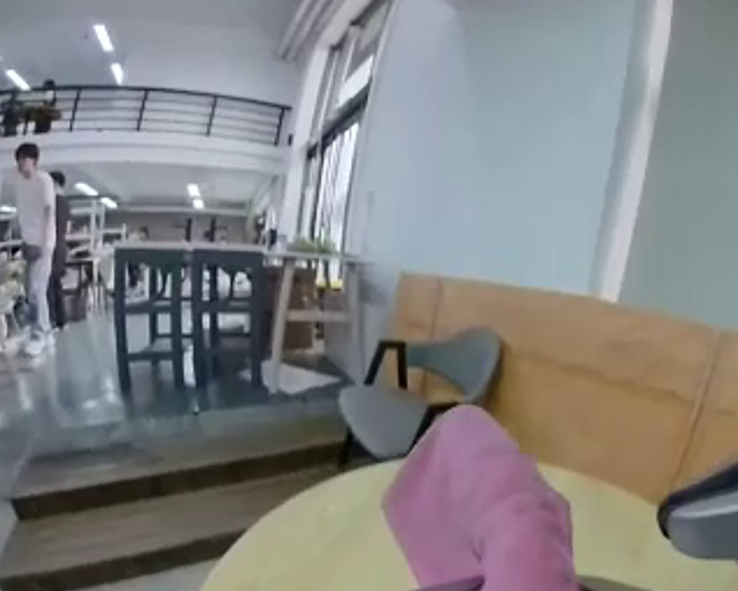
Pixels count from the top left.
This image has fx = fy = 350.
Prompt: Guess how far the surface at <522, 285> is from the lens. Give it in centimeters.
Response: 127.6

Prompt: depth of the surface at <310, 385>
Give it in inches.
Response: 88.2

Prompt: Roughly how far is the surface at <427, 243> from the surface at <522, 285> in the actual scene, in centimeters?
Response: 76.7

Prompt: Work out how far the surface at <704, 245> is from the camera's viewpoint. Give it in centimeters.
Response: 77.4

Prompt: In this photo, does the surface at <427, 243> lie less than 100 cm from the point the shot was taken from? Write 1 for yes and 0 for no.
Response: 0

